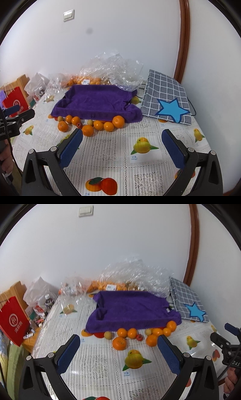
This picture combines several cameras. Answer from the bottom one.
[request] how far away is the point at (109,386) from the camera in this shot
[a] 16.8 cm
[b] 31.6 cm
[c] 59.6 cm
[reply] [a] 16.8 cm
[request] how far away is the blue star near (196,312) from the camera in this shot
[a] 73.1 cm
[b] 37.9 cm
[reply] [b] 37.9 cm
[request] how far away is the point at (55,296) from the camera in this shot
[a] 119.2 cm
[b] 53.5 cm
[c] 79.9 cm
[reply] [b] 53.5 cm
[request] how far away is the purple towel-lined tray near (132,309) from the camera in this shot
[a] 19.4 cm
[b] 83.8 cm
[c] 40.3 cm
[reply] [c] 40.3 cm
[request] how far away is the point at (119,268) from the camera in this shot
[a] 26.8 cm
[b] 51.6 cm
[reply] [b] 51.6 cm
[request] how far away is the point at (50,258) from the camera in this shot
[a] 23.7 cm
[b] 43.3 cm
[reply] [b] 43.3 cm
